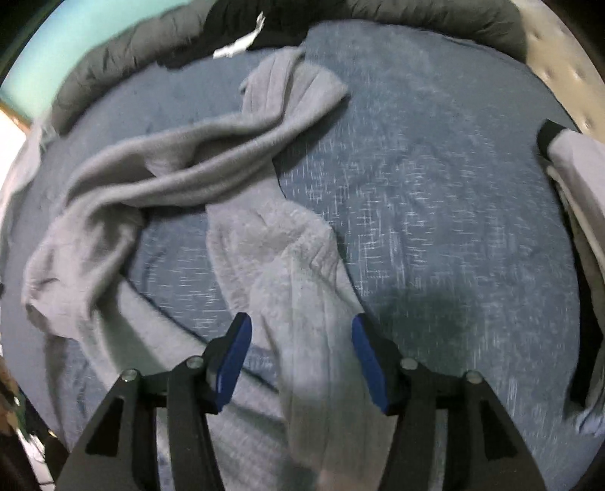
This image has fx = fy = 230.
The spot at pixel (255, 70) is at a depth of 212 mm.
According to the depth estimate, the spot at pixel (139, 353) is 178 mm from the camera.
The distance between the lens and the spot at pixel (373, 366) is 83 mm.
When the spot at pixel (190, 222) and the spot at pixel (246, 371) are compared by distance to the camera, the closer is the spot at pixel (246, 371).
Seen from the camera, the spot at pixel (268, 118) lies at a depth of 206 mm.
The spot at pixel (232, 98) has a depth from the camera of 278 mm.
